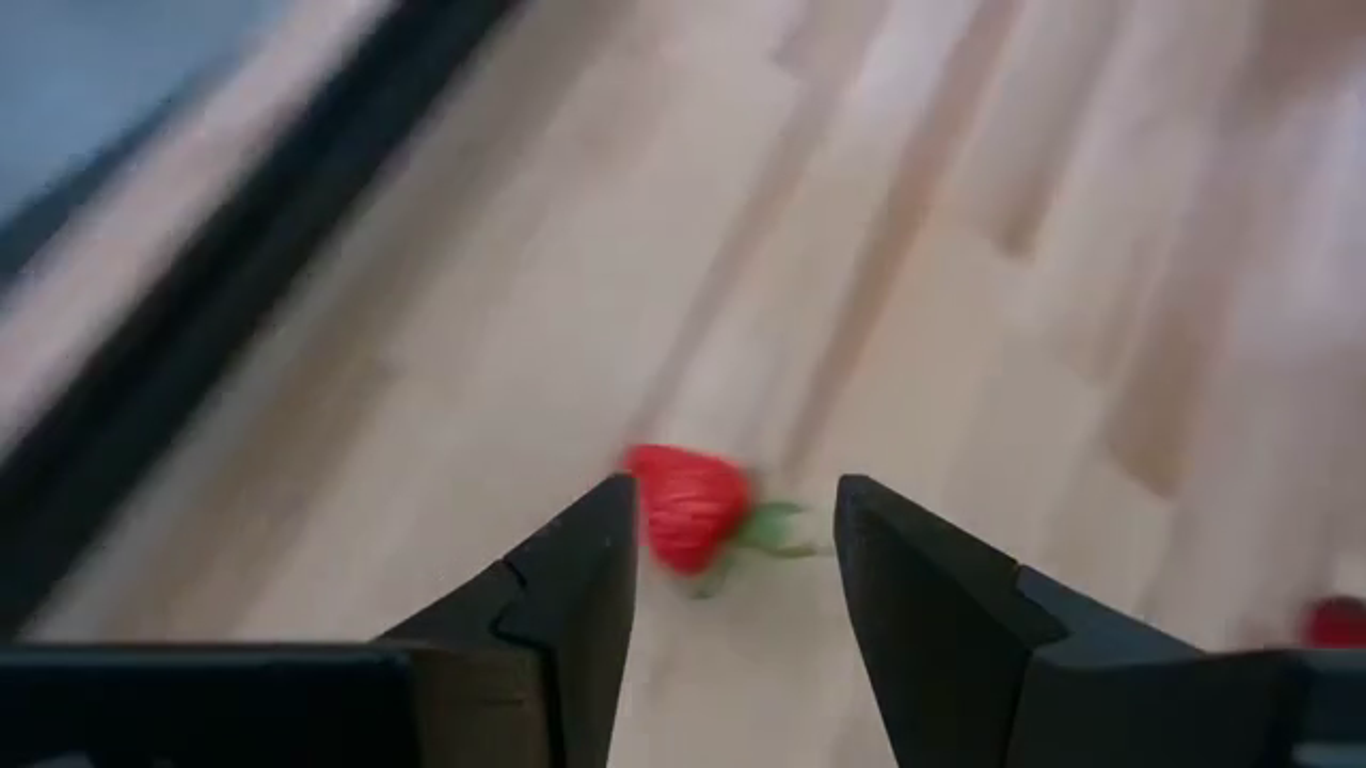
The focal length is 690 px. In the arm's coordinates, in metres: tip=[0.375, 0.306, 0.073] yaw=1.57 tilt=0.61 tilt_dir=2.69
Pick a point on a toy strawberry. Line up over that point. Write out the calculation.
Toy strawberry: at (688, 506)
Spot straight below the gripper: (648, 516)
Error right in the image ~ 0.010 m
Error up in the image ~ 0.003 m
Image right, in the arm's axes = (cos(yaw), sin(yaw)) = (cos(1.57), sin(1.57)) = (0.001, 1.000)
Image up, in the arm's axes = (-sin(yaw), cos(yaw)) = (-1.000, 0.001)
Move = error right * image right + error up * image up = 0.010 * (0.001, 1.000) + 0.003 * (-1.000, 0.001) = (-0.003, 0.010) m
Goal = tip + move = (0.375, 0.306) + (-0.003, 0.010) = (0.372, 0.316) m
Distance to move = sqrt((-0.003)**2 + 0.010**2) = 0.010 m
Already lined up (within 0.02 m)? 0.010 < 0.02, so yes
